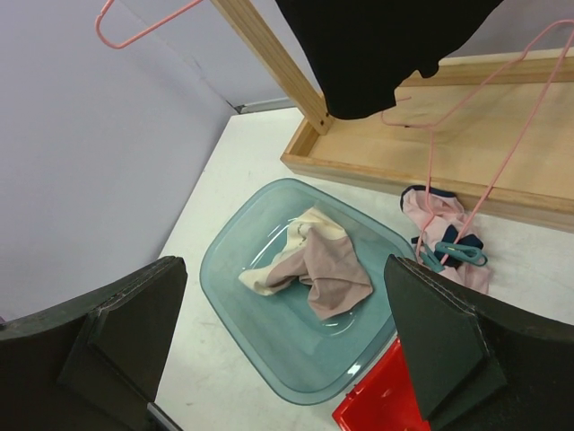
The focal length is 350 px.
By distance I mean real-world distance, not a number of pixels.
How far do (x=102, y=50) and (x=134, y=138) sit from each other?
0.20 meters

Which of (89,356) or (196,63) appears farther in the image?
(196,63)

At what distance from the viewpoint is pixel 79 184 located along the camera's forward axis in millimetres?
750

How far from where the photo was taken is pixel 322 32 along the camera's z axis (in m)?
0.41

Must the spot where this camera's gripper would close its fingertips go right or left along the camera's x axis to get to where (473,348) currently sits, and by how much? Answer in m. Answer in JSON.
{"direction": "right", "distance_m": 0.045}

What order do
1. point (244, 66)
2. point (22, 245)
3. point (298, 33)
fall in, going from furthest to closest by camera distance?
point (244, 66), point (22, 245), point (298, 33)

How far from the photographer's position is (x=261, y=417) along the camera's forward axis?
519 mm

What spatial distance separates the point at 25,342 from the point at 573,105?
0.61m

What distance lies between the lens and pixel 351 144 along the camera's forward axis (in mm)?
673

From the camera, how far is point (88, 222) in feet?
2.52

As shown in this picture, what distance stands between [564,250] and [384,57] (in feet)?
1.04

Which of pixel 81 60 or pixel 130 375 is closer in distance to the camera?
pixel 130 375

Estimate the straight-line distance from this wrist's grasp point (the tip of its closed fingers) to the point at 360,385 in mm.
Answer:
300

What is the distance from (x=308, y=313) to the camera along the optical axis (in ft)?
1.83

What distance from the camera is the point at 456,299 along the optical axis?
0.09 metres

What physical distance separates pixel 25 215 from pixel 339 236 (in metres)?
0.61

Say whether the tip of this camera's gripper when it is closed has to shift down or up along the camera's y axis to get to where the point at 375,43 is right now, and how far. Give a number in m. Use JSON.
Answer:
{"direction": "up", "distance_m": 0.234}

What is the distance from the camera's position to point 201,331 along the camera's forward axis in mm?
676

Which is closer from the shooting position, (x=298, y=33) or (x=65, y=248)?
(x=298, y=33)

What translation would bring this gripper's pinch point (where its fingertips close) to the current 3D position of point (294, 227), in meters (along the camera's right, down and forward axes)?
(0.019, 0.004, 0.463)

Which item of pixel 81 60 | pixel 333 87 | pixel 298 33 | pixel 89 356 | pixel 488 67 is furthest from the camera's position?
pixel 81 60

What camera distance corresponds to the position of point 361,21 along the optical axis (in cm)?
42.0

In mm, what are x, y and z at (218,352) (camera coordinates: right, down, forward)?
(-119, 246, 627)

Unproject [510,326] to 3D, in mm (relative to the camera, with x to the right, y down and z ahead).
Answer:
(47, 23, 72)

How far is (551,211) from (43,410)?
477 millimetres

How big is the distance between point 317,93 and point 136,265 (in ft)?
1.95

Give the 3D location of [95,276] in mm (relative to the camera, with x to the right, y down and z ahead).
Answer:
(-427, 139, 790)
